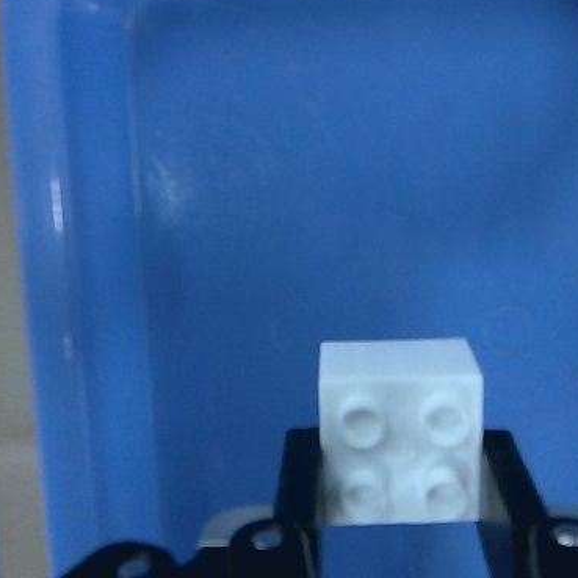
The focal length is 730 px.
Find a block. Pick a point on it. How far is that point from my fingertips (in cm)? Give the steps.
Where the fingertips would meet: at (406, 465), depth ≈ 16.0 cm
Block: at (400, 401), depth ≈ 14.1 cm
Forward = object depth - fingertip depth = 14.1 - 16.0 = -1.9 cm
Right of the fingertips ≈ -0.3 cm
Down from the fingertips ≈ -1.9 cm
Distance = √(forward² + right² + down²) = √((-1.9)² + (-0.3)² + (-1.9)²) = 2.7 cm
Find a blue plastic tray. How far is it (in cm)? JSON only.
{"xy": [514, 107], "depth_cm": 20.7}
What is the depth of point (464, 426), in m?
0.14
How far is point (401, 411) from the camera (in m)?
0.14
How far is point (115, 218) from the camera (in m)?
0.21
